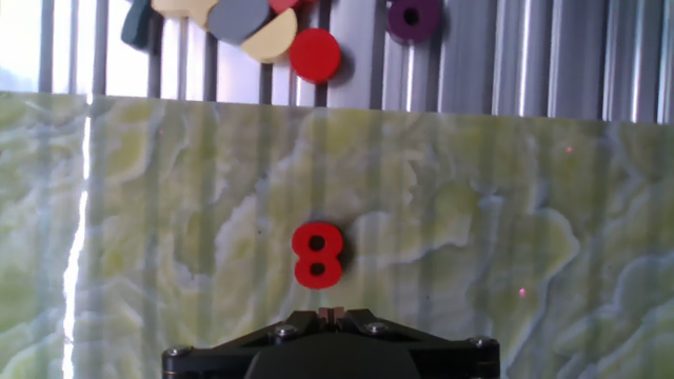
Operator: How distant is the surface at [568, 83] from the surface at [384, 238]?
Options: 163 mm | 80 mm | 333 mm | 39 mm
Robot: 163 mm
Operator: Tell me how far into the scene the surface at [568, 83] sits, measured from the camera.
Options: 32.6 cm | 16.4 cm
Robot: 32.6 cm
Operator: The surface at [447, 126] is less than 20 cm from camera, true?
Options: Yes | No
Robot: No
